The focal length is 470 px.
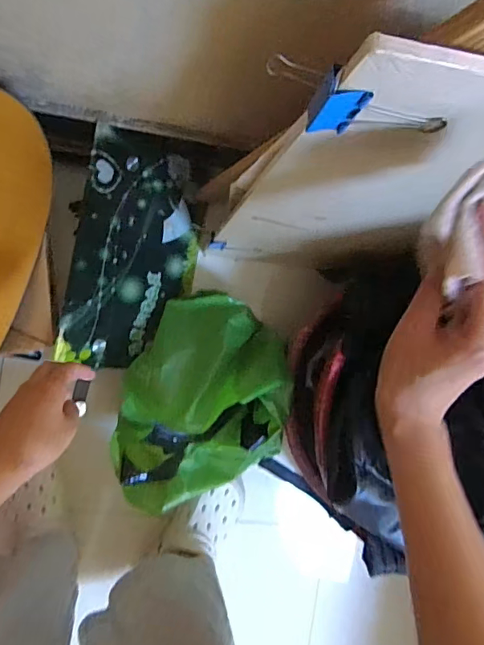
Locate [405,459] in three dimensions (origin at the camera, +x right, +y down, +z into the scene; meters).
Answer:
(0.103, 0.086, 0.315)

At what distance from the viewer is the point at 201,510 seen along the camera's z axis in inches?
31.74

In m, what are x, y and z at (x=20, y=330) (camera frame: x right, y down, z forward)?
(-0.316, 0.011, 0.662)

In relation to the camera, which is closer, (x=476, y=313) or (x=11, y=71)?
(x=476, y=313)

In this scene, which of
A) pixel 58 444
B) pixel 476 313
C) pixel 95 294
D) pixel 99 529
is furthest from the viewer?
pixel 99 529

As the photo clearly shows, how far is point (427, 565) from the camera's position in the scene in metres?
0.301

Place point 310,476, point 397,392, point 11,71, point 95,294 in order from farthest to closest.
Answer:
1. point 310,476
2. point 95,294
3. point 11,71
4. point 397,392

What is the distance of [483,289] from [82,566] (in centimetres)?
84.3

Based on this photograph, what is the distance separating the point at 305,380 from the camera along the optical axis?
780 millimetres

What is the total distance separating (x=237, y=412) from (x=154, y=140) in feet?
1.428

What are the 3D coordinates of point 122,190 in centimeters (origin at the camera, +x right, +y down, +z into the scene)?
(-17.5, -19.2, 66.8)

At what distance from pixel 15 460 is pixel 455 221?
1.103ft

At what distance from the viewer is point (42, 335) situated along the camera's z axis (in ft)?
2.186

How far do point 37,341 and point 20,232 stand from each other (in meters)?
0.160

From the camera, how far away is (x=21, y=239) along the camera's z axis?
24.04 inches

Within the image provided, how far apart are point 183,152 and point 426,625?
664mm

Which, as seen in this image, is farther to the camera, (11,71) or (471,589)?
(11,71)

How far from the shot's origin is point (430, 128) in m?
0.304

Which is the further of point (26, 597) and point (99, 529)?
point (99, 529)

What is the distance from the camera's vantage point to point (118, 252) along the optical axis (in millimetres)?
685

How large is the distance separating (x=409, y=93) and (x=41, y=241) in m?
0.537

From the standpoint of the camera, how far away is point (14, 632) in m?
0.530

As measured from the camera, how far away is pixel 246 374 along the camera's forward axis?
2.279 feet
